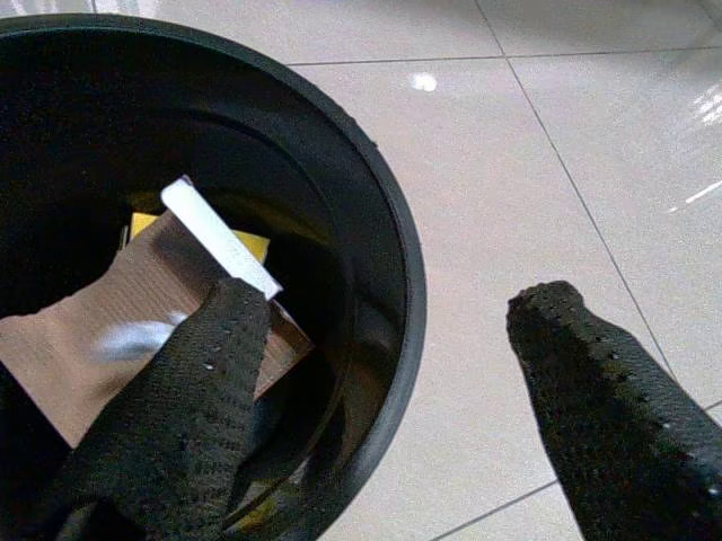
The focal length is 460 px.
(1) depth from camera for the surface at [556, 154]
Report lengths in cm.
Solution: Around 61.5 centimeters.
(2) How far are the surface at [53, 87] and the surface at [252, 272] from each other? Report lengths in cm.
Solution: approx 13.6 centimeters
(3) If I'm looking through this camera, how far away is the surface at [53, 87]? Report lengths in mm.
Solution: It's roughly 219 millimeters from the lens.
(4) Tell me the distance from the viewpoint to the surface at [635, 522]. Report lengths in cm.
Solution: Its depth is about 6.2 centimeters.
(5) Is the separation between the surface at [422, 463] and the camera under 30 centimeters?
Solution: Nope.
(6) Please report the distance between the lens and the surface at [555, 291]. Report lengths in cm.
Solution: Roughly 9.0 centimeters.
